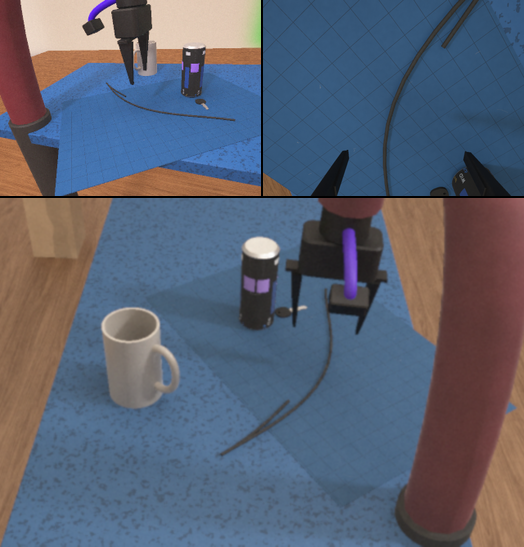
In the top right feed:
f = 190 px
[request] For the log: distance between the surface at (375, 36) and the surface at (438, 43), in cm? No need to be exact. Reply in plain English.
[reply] Somewhere around 6 cm.
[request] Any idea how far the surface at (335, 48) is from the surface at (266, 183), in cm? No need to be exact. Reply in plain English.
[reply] Roughly 174 cm in a straight line.
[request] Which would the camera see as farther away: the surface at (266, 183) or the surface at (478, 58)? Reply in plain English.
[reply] The surface at (266, 183) is the more distant one.
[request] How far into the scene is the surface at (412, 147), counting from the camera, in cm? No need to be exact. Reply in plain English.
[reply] About 23 cm.
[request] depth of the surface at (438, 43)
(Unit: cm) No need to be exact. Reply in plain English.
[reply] I'd estimate 18 cm.
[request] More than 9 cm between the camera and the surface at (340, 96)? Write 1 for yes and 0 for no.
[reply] 1
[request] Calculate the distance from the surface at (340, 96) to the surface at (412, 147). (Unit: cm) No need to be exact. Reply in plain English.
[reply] About 10 cm apart.
